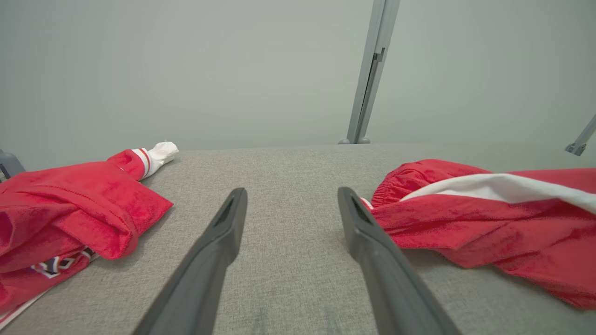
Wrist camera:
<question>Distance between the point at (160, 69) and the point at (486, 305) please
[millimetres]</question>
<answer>702mm.</answer>
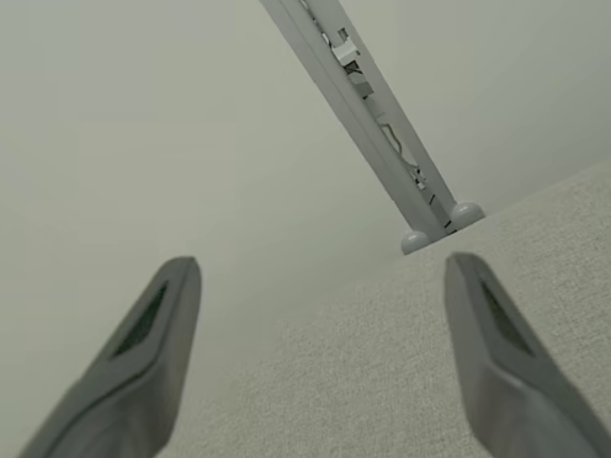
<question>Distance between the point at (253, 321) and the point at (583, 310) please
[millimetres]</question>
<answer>607mm.</answer>
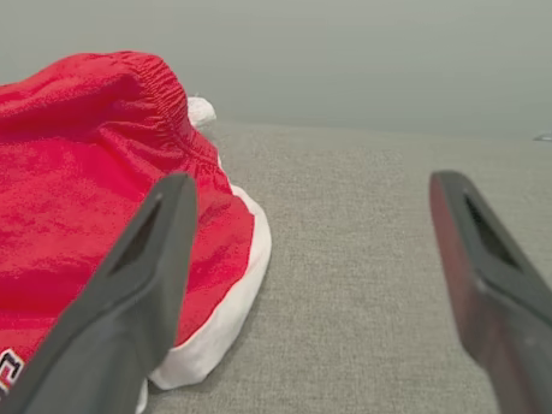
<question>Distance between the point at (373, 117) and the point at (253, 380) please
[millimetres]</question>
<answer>566mm.</answer>
